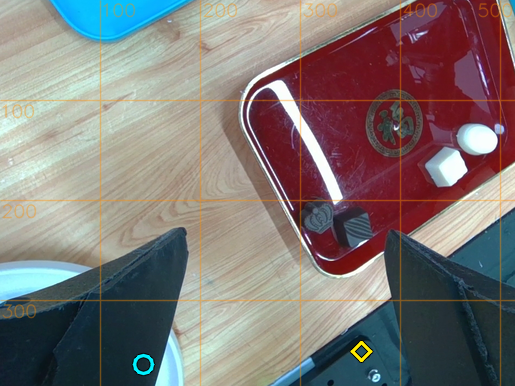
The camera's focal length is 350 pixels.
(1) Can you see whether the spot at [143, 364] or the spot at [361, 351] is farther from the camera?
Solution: The spot at [361, 351]
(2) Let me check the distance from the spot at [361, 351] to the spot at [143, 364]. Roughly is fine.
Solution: 0.25 meters
